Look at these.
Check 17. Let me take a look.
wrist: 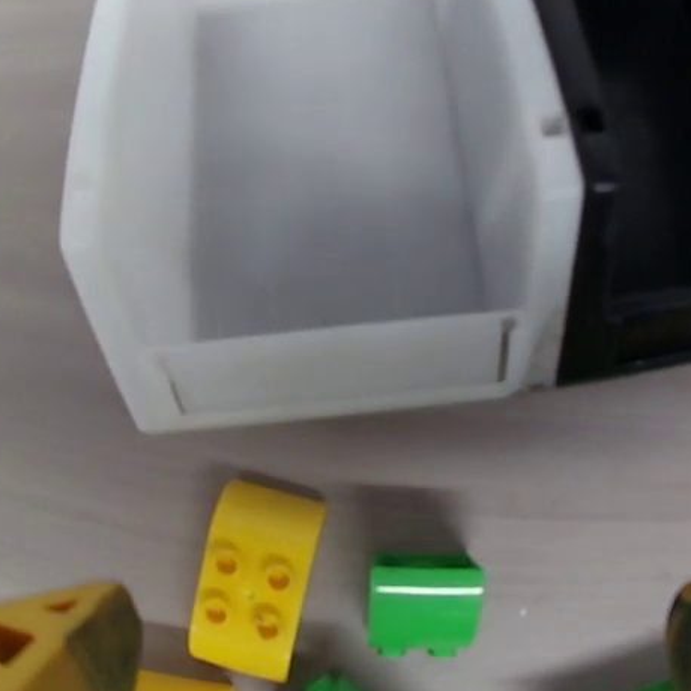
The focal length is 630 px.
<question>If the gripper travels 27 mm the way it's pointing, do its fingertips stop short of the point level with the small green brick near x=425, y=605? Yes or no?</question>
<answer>Yes</answer>
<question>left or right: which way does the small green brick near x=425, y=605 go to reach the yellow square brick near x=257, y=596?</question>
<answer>Left</answer>
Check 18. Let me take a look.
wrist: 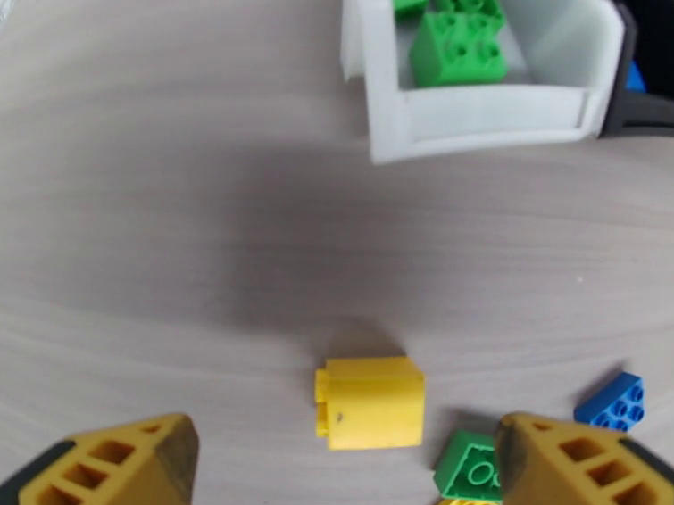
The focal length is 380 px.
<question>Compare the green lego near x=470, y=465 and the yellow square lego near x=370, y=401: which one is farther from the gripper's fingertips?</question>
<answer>The green lego</answer>
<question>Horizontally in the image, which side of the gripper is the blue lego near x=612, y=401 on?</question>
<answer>Right</answer>
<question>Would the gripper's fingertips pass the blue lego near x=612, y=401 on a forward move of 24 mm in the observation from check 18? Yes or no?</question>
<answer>No</answer>
